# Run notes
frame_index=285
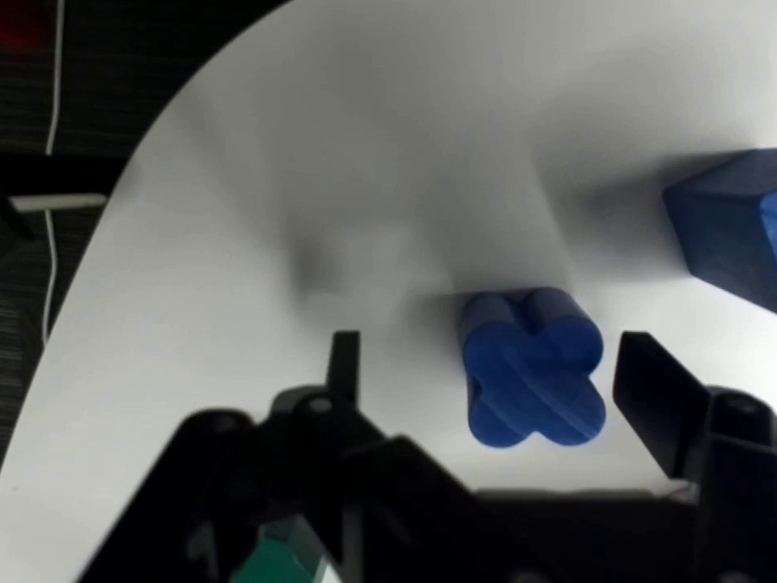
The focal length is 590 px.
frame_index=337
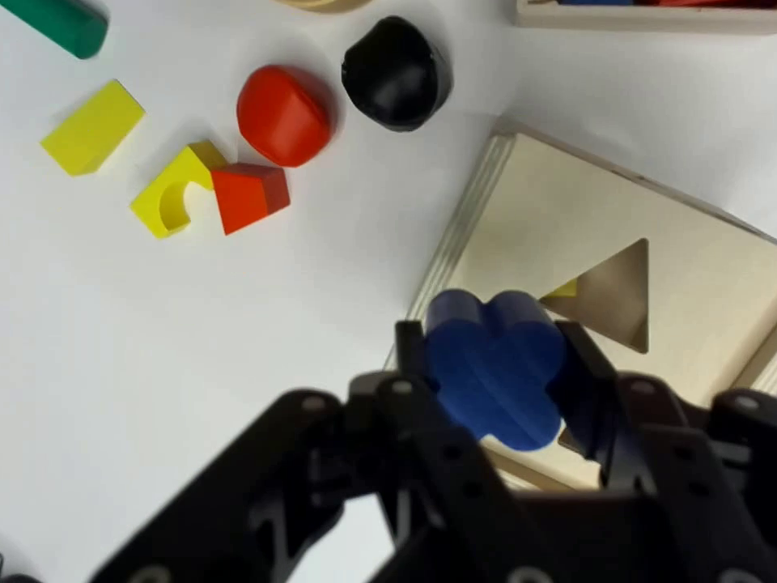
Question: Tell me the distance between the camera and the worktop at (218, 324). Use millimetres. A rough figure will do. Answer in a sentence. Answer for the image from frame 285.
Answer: The scene depth at the worktop at (218, 324) is 212 mm.

